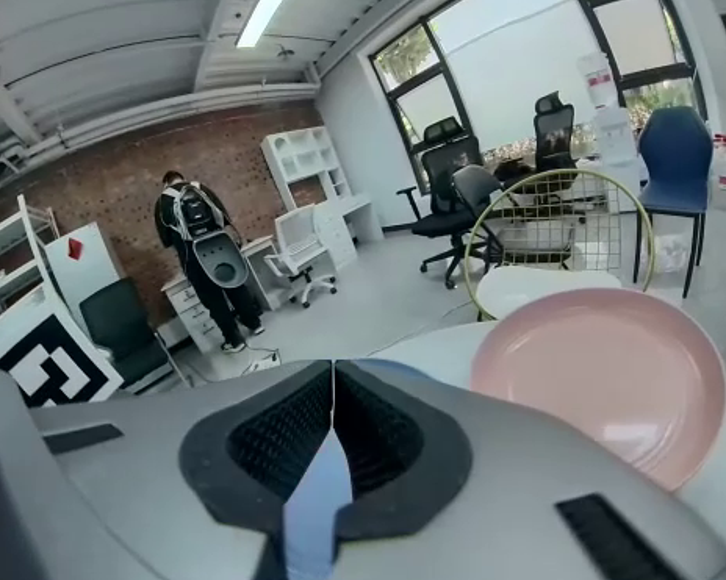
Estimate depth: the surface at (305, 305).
It's roughly 220.9 centimetres from the lens.

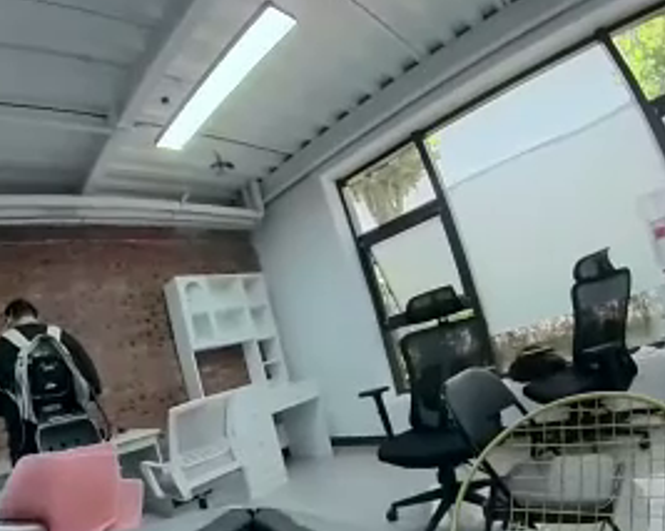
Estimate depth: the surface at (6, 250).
It's roughly 219.2 centimetres from the lens.

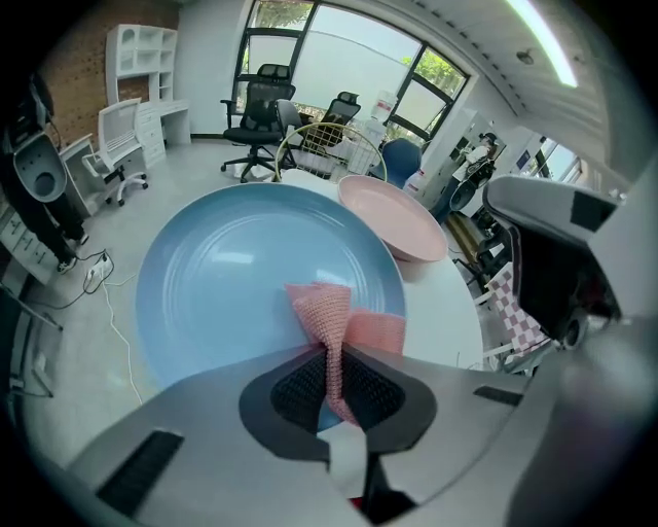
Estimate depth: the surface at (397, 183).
It's roughly 132.8 centimetres from the lens.

